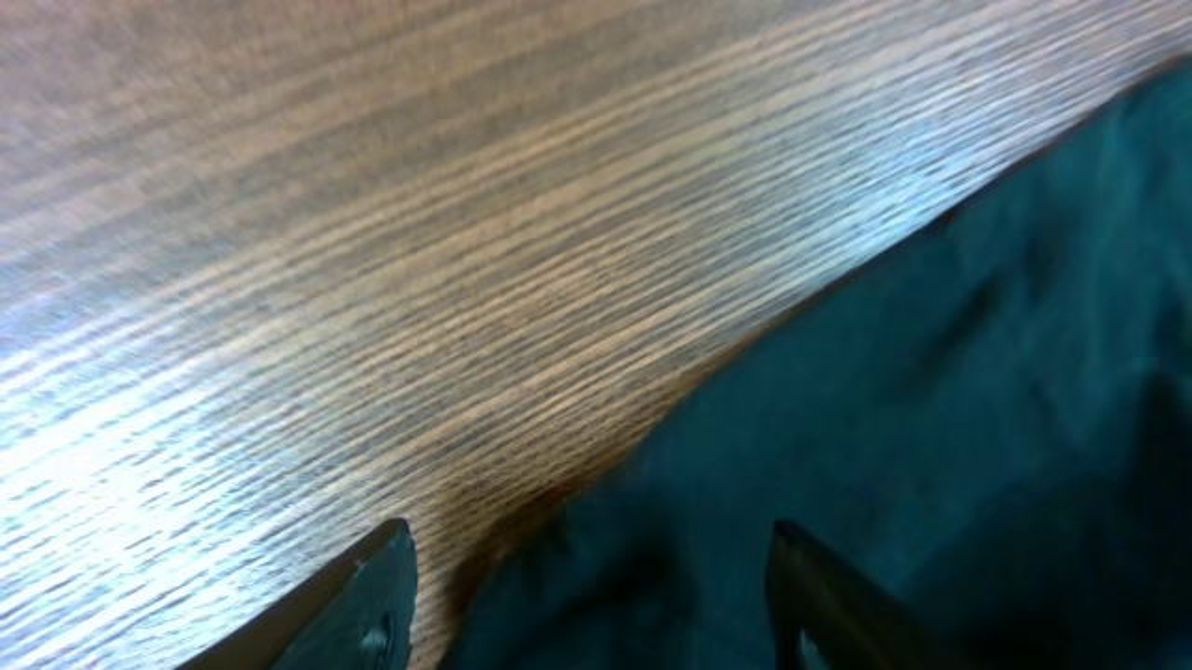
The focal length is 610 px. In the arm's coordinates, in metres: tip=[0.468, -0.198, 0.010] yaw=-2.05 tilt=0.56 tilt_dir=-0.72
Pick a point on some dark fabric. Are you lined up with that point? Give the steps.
Dark fabric: at (950, 421)
Going straight down, the gripper lands at: (577, 523)
Error right in the image ≈ 0.080 m
Error up in the image ≈ 0.019 m
Image right, in the arm's axes = (cos(yaw), sin(yaw)) = (cos(-2.05), sin(-2.05)) = (-0.461, -0.887)
Image up, in the arm's axes = (-sin(yaw), cos(yaw)) = (0.887, -0.461)
Move = error right × image right + error up × image up = 0.080 × (-0.461, -0.887) + 0.019 × (0.887, -0.461) = (-0.020, -0.080) m
Target = tip + move = (0.468, -0.198) + (-0.020, -0.080) = (0.448, -0.278) m
Distance to move = √((-0.020)² + (-0.080)²) = 0.082 m
Lined up (within 0.02 m)? 0.082 ≥ 0.02, so no
